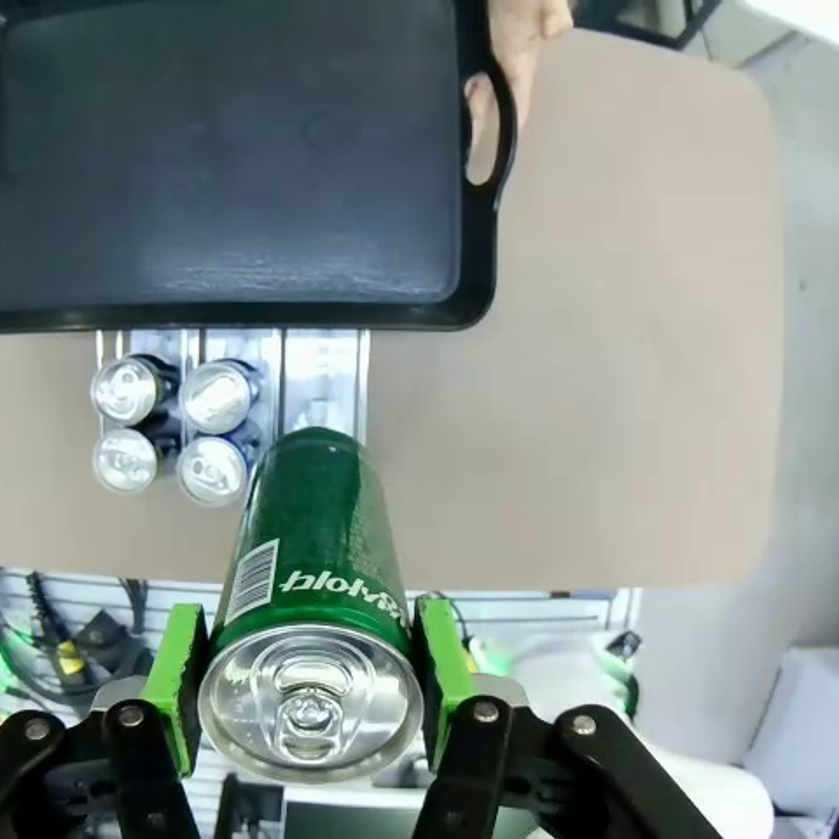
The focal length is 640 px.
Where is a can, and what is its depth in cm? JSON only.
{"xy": [222, 388], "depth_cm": 45.2}
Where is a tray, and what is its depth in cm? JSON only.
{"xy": [191, 161], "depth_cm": 39.6}
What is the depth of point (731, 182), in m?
0.558
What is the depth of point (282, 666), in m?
0.117
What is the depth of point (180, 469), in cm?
45.6
